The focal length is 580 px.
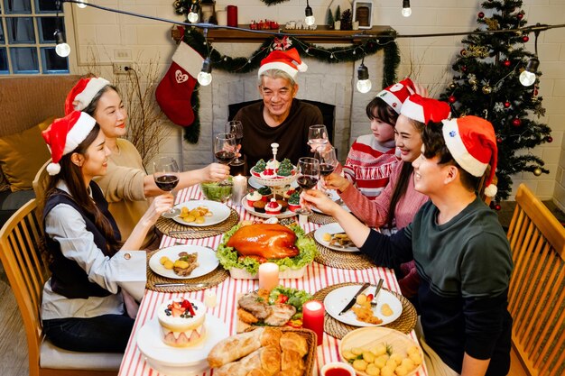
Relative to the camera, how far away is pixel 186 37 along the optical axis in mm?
4410

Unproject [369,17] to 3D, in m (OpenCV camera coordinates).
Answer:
(0.67, -1.30, 4.40)

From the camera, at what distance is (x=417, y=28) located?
457cm

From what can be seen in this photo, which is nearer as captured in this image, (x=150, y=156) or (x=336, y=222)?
(x=336, y=222)

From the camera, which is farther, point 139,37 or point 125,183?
point 139,37

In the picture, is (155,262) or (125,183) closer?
(155,262)

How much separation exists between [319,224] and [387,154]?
1.97ft

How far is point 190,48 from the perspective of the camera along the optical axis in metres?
4.43

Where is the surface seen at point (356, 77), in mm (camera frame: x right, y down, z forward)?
(585, -876, 4574)

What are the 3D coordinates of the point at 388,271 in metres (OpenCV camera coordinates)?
(0.38, 0.30, 2.04)

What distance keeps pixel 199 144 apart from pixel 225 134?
2.26 metres

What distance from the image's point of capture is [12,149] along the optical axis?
149 inches

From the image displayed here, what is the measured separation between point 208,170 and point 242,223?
0.44m

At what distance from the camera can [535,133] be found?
421 centimetres

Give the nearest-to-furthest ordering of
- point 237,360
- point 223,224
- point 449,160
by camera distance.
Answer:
point 237,360 → point 449,160 → point 223,224

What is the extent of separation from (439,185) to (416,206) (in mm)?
520

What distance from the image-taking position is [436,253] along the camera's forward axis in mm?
1847

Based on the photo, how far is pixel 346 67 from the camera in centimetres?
455

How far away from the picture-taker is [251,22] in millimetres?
4527

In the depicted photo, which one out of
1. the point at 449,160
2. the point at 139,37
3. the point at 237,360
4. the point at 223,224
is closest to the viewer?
the point at 237,360

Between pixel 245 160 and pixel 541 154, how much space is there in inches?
112

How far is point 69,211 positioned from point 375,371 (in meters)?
1.16

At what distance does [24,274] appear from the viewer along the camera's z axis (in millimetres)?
2047
